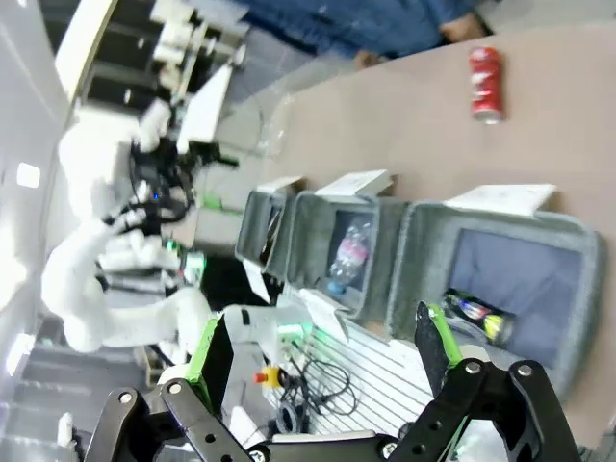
Next: point (287,171) or point (431,239), which is closer to the camera?
(A) point (287,171)
(B) point (431,239)
-> B
Distance between point (562,178) and point (39,315) please
(A) 1268.8 centimetres
(B) 647.8 centimetres
(C) 4867.3 centimetres
(D) 2485.1 centimetres
-> B
Is the camera more than 170 centimetres away from point (23,288)?
(A) No
(B) Yes
-> B
Distance of point (39,315) from the lens?
(A) 162.0 centimetres
(B) 749.6 centimetres
(C) 449.8 centimetres
(D) 269.9 centimetres
-> C
Can you see whether point (562,178) or point (259,230) is farther from the camera?
(A) point (259,230)
(B) point (562,178)
-> A
Please tell me the depth of point (568,300) as seen from the camera.
(A) 36.0 centimetres
(B) 21.0 centimetres
(C) 61.6 centimetres
(D) 105.5 centimetres
-> A
